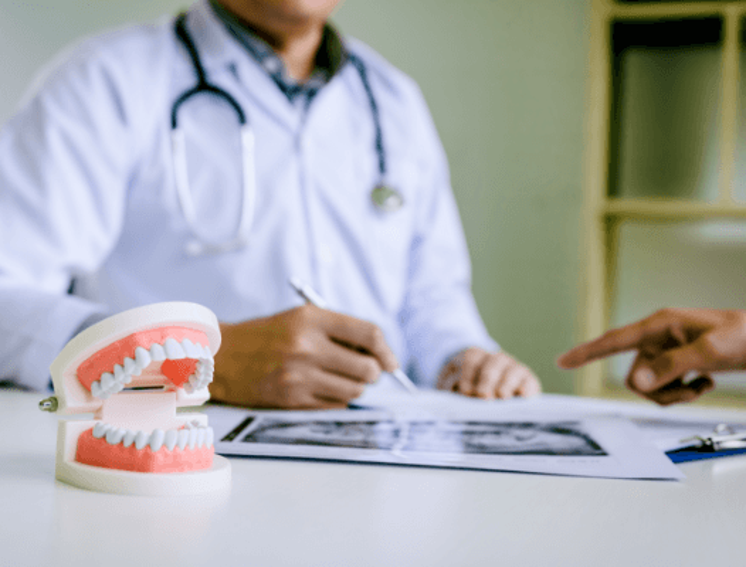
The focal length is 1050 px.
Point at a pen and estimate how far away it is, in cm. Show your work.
Location: (324, 305)
Opposite edges: (291, 278), (416, 391)
Size in pixels = sqrt((416 - 291)^2 + (391 - 278)^2) = 169 px
Physical size: about 12.7 cm
Depth = focal length * physical size / size in pixels = 1050 * 12.7 / 169 = 78.9 cm
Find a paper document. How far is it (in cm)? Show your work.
Location: (446, 438)
Opposite edges: (212, 425), (680, 472)
Size in pixels = sqrt((680 - 212)^2 + (472 - 425)^2) = 470 px
Physical size: about 28.8 cm
Depth = focal length * physical size / size in pixels = 1050 * 28.8 / 470 = 64.3 cm
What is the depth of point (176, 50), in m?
1.109
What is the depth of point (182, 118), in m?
1.067
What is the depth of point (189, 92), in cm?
105.4
